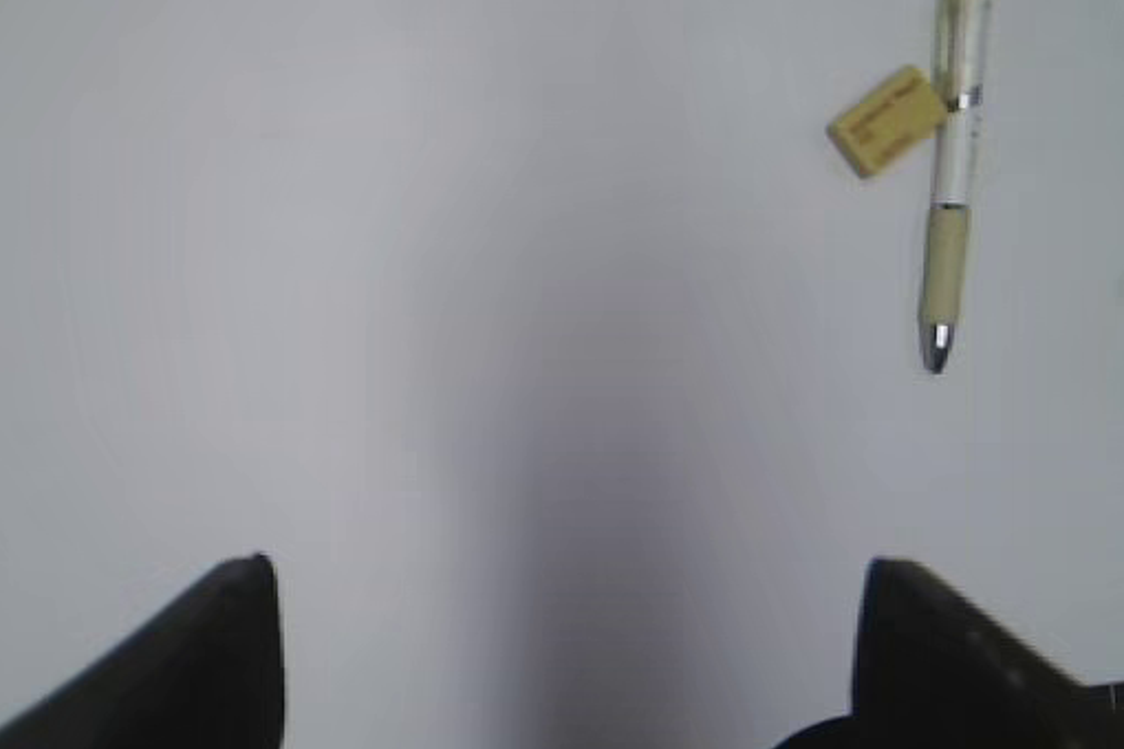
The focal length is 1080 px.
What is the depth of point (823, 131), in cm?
35.0
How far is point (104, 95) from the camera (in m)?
0.338
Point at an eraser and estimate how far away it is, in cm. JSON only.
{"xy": [902, 111], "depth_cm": 34.0}
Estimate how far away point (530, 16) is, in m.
0.345
